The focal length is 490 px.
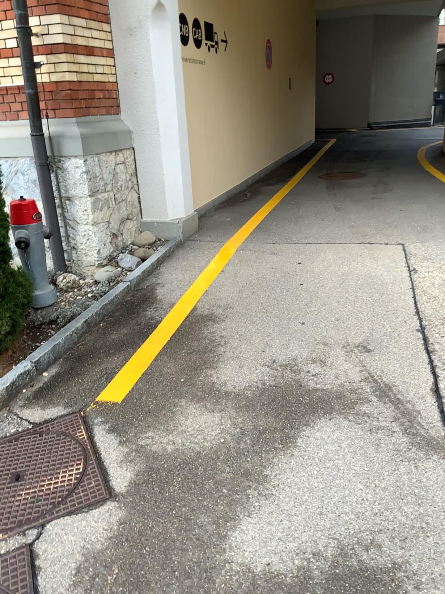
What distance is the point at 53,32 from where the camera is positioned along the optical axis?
13.2 ft

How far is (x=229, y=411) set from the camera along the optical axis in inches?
99.9

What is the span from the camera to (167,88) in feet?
15.4

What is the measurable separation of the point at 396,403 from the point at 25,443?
1.86 m

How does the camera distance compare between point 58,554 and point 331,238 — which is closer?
point 58,554

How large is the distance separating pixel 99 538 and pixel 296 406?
1126mm

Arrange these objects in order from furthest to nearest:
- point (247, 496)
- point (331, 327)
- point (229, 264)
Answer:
point (229, 264), point (331, 327), point (247, 496)

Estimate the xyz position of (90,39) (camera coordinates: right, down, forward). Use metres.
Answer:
(-1.14, -2.18, 4.27)

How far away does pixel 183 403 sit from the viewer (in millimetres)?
2625

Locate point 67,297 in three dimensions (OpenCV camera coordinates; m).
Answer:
(-1.24, 0.05, 3.96)

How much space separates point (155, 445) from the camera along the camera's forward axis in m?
2.33

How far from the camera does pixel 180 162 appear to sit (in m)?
4.98

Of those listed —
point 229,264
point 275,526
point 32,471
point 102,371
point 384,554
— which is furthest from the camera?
point 229,264

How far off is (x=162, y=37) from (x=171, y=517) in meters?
4.19

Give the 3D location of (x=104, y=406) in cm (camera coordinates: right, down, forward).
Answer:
(-64, 63, 267)

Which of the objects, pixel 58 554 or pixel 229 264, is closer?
pixel 58 554

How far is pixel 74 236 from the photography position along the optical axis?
4.43 m

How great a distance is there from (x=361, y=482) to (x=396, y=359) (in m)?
1.01

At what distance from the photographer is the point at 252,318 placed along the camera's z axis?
3482 millimetres

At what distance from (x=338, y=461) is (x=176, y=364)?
47.6 inches

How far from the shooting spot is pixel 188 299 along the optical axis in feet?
12.6

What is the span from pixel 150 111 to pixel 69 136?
914 mm
